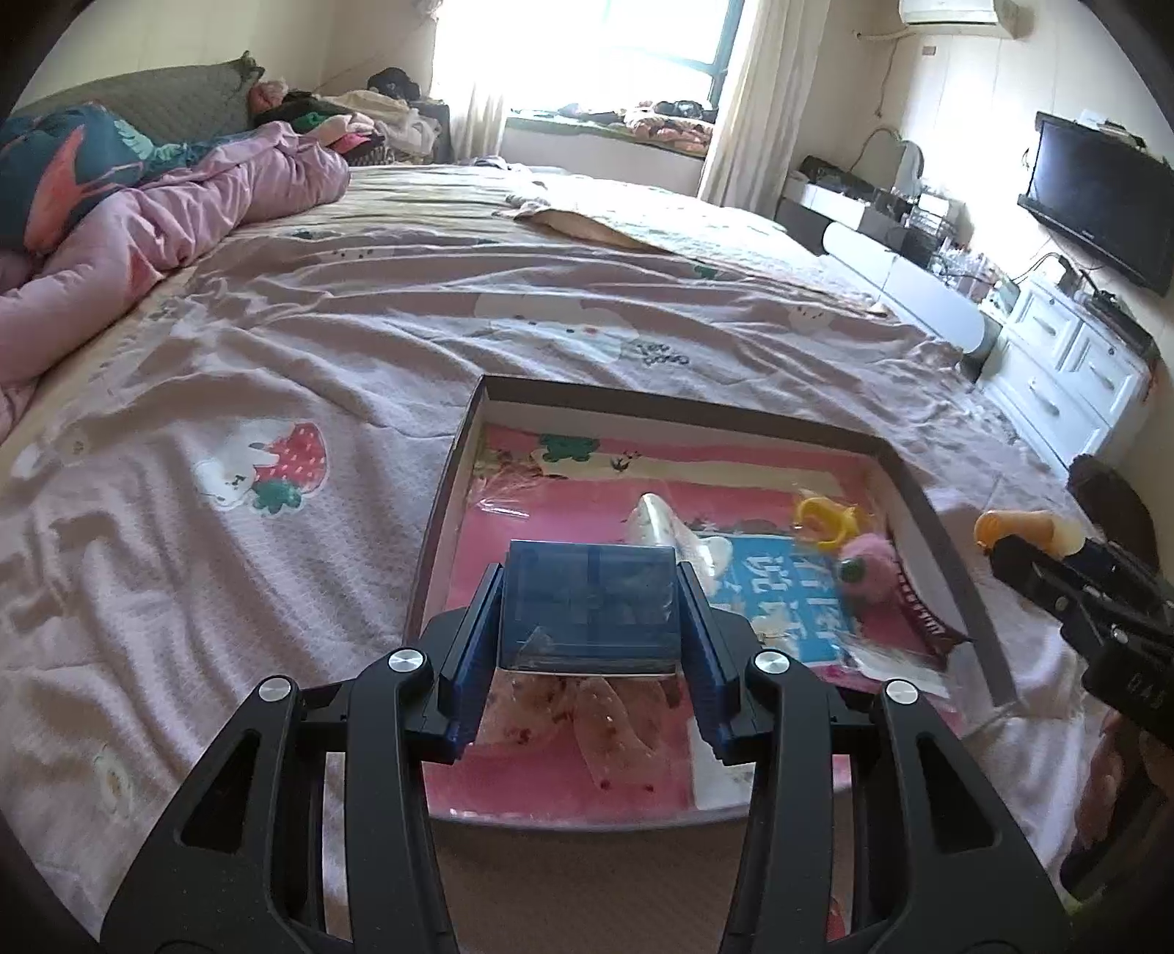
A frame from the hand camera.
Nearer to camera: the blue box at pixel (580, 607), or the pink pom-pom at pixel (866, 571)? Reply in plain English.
Between the blue box at pixel (580, 607) and the pink pom-pom at pixel (866, 571), the one more in the foreground is the blue box.
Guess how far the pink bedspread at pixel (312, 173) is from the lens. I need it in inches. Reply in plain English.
The pink bedspread at pixel (312, 173) appears at a camera distance of 27.1 in.
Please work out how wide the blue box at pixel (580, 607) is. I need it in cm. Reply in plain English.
The width of the blue box at pixel (580, 607) is 4.0 cm.
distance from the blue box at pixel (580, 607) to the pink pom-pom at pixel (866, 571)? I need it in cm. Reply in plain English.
The blue box at pixel (580, 607) and the pink pom-pom at pixel (866, 571) sit about 18.6 cm from each other.
